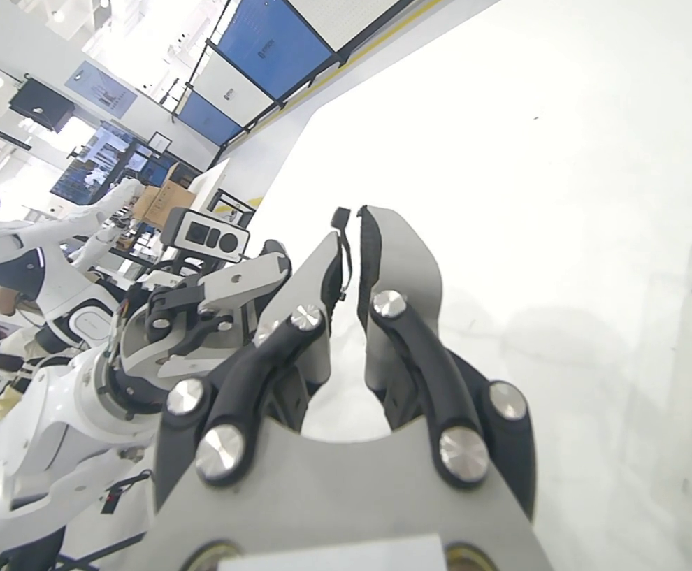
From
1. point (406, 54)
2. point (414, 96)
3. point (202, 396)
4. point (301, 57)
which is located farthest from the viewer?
point (301, 57)

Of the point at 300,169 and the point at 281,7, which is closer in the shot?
the point at 300,169

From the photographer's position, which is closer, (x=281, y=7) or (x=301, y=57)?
(x=281, y=7)

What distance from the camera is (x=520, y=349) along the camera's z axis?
19.0cm

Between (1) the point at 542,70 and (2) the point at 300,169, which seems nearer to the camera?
(1) the point at 542,70

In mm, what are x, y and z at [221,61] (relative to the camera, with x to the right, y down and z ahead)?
(-1428, -2628, 3301)

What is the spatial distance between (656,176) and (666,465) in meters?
0.145

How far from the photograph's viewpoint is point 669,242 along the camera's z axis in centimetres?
15.4

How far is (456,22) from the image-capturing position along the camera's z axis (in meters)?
1.535

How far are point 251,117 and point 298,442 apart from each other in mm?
4859

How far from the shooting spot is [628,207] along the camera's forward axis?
6.77 inches

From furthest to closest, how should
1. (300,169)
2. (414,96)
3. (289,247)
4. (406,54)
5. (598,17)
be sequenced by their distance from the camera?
(406,54), (300,169), (289,247), (414,96), (598,17)

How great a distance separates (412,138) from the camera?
0.358 meters

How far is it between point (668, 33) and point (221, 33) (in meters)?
4.039

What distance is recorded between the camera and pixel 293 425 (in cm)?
9.0

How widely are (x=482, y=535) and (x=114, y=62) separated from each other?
19.674 ft

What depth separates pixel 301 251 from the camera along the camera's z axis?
448mm

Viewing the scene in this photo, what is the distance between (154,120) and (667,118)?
541.8 centimetres

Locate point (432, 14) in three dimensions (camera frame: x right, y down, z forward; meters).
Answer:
(0.570, -1.762, 1.761)

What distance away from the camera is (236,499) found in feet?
0.204

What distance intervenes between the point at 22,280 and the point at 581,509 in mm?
2187

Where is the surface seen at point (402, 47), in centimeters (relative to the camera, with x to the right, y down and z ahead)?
(39.8, -163.2, 190.1)

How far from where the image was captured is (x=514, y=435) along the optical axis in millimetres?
69
